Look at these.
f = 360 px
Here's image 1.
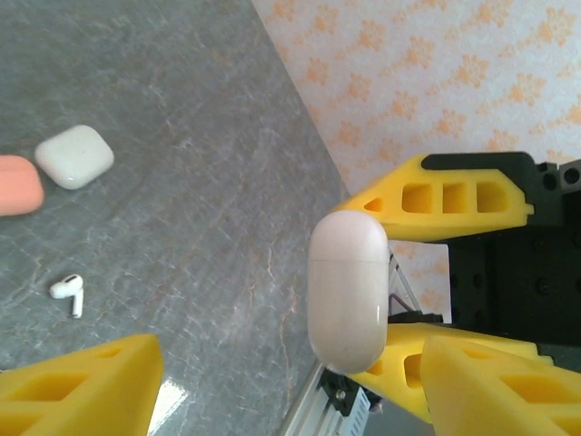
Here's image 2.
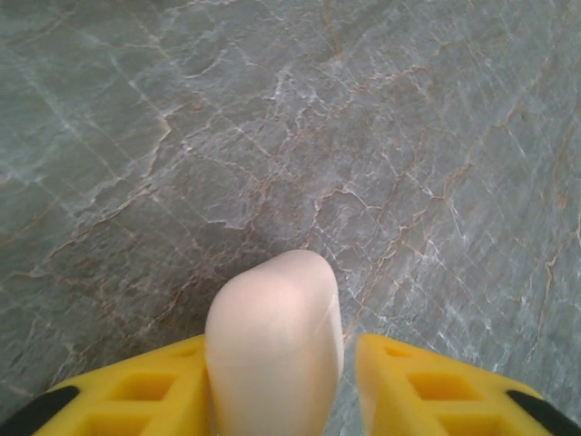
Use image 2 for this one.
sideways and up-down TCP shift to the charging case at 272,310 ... 0 in left, 1 in up
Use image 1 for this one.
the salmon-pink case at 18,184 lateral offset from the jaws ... 8 in left
